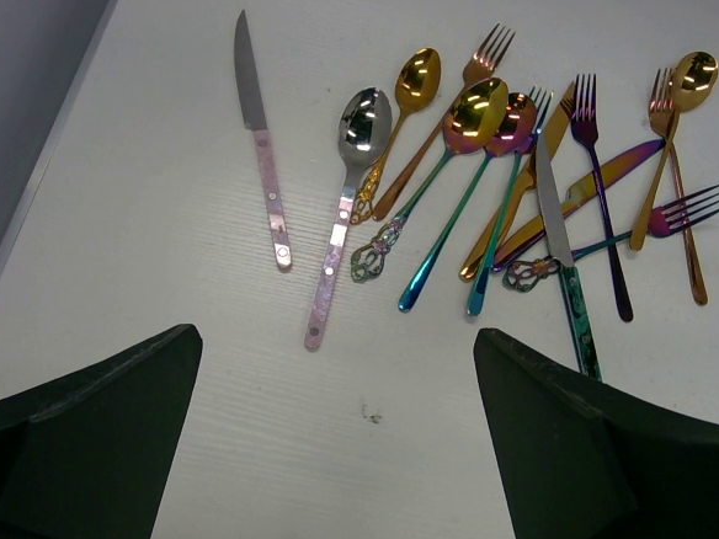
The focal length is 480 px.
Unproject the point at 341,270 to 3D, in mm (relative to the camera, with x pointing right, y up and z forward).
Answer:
(-14, -1, 366)

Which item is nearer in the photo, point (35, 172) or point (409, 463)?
point (409, 463)

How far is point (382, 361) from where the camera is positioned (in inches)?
13.82

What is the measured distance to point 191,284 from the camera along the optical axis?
0.35 metres

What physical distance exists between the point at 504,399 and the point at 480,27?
412mm

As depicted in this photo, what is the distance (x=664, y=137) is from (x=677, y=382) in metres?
0.21

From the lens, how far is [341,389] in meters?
0.34

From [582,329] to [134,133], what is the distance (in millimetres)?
381

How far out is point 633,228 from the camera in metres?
0.40

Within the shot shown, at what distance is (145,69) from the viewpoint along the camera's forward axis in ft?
1.29

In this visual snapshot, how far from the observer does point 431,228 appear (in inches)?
15.09

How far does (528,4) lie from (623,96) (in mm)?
123

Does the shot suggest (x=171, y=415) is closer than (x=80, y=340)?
Yes

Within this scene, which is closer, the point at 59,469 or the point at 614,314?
the point at 59,469

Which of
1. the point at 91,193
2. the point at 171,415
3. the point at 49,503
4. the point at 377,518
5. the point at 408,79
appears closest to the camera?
the point at 49,503

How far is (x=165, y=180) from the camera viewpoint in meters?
0.37

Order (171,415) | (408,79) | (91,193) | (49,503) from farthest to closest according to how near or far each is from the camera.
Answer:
1. (408,79)
2. (91,193)
3. (171,415)
4. (49,503)

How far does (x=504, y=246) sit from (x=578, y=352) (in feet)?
0.32

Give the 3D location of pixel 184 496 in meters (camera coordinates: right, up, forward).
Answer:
(-0.117, -0.151, 0.313)

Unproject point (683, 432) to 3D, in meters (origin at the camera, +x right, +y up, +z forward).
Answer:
(0.046, -0.023, 0.068)

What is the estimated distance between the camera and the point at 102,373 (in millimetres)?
101

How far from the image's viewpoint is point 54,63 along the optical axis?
1.262 ft

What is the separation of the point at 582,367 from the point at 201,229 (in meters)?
0.31
